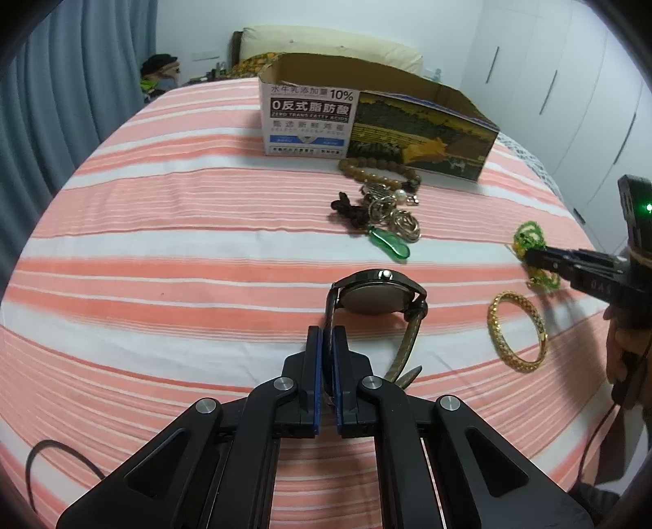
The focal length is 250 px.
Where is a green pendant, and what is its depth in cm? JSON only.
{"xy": [392, 245], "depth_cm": 17.7}
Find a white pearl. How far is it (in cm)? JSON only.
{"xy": [401, 197], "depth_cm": 21.4}
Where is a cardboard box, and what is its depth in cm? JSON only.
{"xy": [322, 105], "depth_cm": 20.0}
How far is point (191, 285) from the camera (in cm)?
13.9
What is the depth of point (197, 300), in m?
0.134
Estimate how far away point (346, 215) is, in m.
0.187
